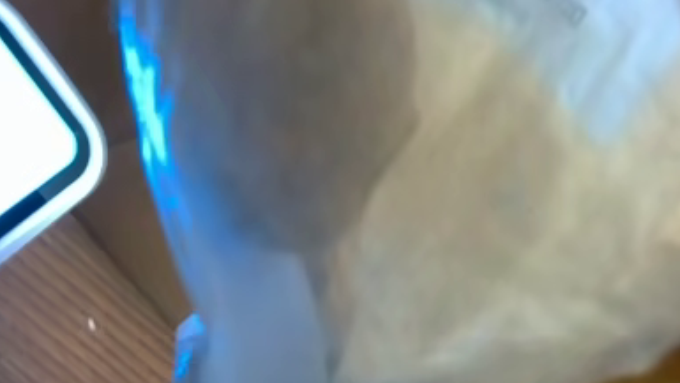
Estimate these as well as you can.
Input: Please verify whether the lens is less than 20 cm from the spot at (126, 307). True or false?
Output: False.
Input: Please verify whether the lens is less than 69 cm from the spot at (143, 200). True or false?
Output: True.
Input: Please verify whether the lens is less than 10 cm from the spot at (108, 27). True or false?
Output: False.
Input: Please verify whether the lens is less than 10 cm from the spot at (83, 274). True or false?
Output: False.
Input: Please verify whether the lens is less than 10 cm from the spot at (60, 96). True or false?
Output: False.
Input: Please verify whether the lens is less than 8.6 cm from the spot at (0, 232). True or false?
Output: False.
